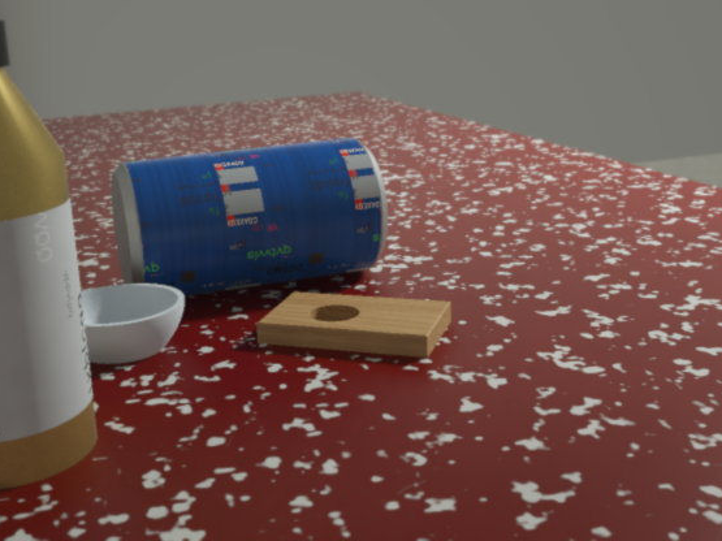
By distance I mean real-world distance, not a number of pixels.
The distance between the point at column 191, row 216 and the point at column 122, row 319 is 5 centimetres.
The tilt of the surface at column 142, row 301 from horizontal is 69 deg.
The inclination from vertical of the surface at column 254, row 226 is 6 deg.
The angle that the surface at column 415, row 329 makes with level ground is 2 deg.
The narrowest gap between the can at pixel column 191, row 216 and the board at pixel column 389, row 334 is 2 centimetres.
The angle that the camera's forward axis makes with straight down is 74 deg.
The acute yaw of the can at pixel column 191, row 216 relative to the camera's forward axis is 69 deg.
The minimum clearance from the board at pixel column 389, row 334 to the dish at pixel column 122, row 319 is 3 centimetres.
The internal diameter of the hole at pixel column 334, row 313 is 2 centimetres.
